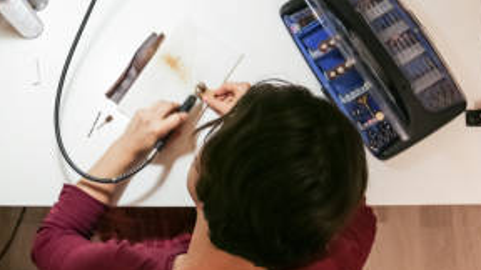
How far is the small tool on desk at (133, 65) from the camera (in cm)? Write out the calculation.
Edges: (159, 32), (110, 101)
Real size ≈ 17.3 cm
Apparent size = √((159 − 110)² + (101 − 32)²) = 85 px
Focal length ≈ 540 px
Distance = focal length × real size / apparent size = 540 × 17.3 / 85 = 109.9 cm
